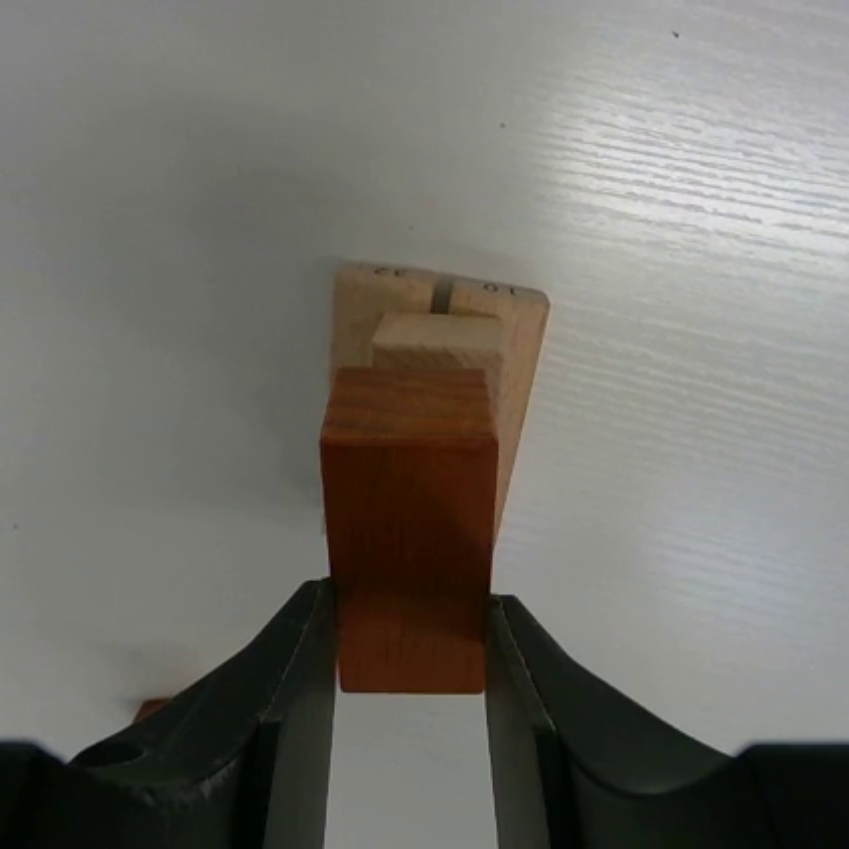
1. Width across the smooth reddish rectangular wooden bar at <409, 435>, please. I need it in inches. Round it.
1 in
